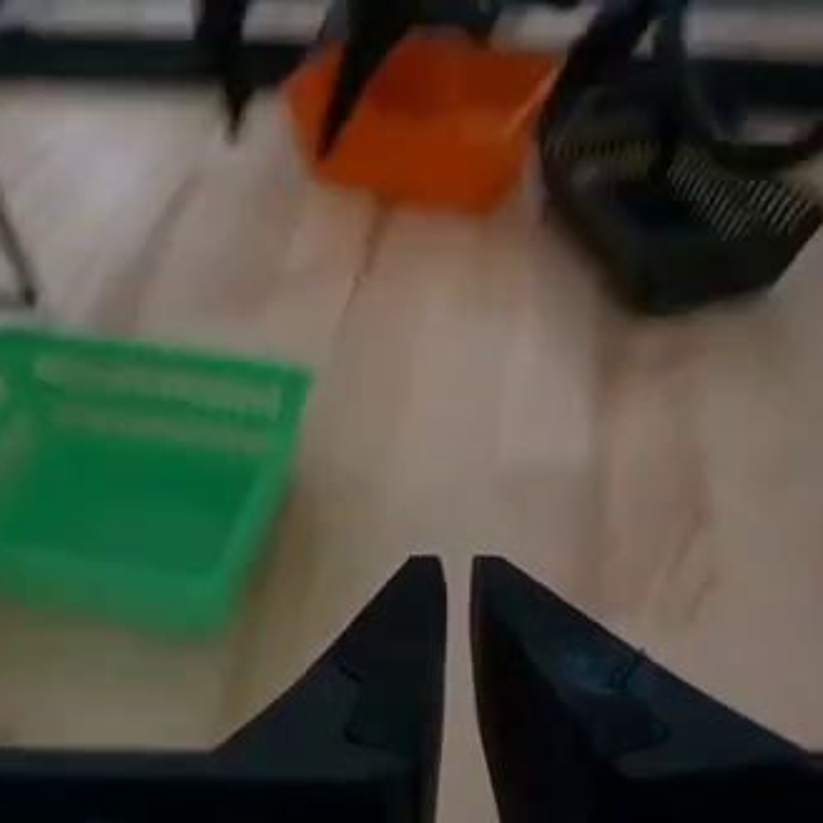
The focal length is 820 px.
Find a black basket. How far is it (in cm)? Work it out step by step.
Pixel: (618, 159)
Opposite edges: (545, 126), (768, 284)
Apparent span = sqrt((768 - 545)**2 + (284 - 126)**2) = 273 px
Actual span ~ 16.7 cm
Depth = focal length * actual span / apparent span = 820 * 16.7 / 273 = 50.2 cm
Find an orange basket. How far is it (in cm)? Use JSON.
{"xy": [432, 141], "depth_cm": 48.9}
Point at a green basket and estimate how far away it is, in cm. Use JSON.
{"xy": [76, 480], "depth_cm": 38.2}
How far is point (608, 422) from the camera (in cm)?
39.6
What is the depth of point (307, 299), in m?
0.47
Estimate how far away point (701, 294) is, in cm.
44.0
